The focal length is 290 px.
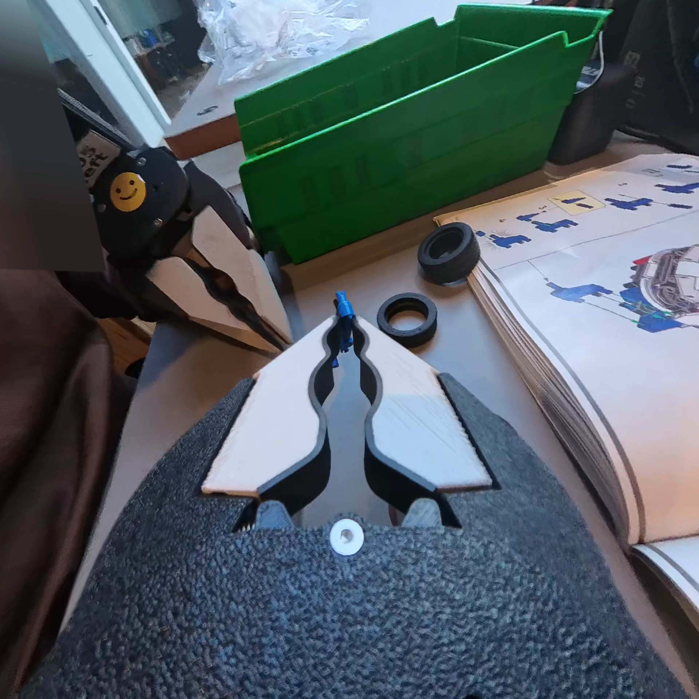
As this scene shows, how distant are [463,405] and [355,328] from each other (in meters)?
0.058

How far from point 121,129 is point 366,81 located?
4.484 metres

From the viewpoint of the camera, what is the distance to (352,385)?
0.666 ft

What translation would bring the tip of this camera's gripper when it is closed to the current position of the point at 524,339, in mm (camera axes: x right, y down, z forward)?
(100, 8, 15)

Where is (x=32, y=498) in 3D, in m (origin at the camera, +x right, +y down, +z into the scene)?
(-0.207, 0.098, 0.192)

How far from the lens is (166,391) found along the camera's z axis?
0.801 ft

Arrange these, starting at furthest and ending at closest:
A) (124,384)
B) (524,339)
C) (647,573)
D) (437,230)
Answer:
1. (124,384)
2. (437,230)
3. (524,339)
4. (647,573)

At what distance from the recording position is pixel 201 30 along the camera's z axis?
394.4cm

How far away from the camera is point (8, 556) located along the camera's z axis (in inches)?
6.78

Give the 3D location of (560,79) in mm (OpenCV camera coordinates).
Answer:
(161, -207, 225)

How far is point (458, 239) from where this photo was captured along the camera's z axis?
0.755ft

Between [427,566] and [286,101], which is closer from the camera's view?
[427,566]

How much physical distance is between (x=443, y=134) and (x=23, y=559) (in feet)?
1.335

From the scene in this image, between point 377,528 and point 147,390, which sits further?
point 147,390

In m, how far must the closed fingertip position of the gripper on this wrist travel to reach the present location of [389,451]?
0.091

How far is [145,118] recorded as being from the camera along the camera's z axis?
3.505m

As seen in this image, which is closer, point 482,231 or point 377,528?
point 377,528

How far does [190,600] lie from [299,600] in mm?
16

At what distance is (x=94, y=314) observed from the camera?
0.326 m

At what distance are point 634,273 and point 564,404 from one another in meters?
0.096

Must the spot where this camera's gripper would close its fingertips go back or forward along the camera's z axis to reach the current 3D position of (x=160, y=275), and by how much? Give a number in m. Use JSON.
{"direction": "forward", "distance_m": 0.041}

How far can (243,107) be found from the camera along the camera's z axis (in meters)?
0.342

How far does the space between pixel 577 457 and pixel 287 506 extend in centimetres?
14.3

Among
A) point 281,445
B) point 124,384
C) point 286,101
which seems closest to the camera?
point 281,445

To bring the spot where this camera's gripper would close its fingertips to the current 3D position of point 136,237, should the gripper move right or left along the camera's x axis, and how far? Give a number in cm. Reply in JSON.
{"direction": "left", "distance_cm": 13.6}

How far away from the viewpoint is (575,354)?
143 mm

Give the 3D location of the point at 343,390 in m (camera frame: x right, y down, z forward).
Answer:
(-0.004, 0.028, 0.203)
